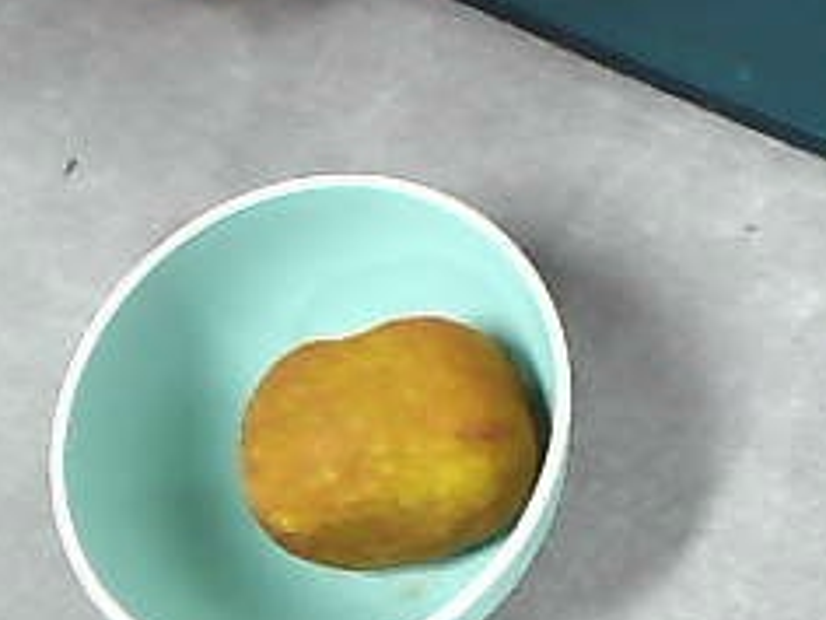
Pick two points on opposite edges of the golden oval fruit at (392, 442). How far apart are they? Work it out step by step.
Real size ≈ 5.4 cm
Opposite edges: (362, 331), (424, 561)
Apparent size = √((424 − 362)² + (561 − 331)²) = 238 px
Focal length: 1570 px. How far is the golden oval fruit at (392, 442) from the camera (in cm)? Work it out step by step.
Distance from the camera = focal length × real size / apparent size = 1570 × 5.4 / 238 = 35.6 cm
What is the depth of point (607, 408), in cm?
38.6
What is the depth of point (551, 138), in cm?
41.9
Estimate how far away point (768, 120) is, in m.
0.395
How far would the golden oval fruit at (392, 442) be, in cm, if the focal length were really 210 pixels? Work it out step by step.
Distance from the camera = focal length × real size / apparent size = 210 × 5.4 / 238 = 4.8 cm
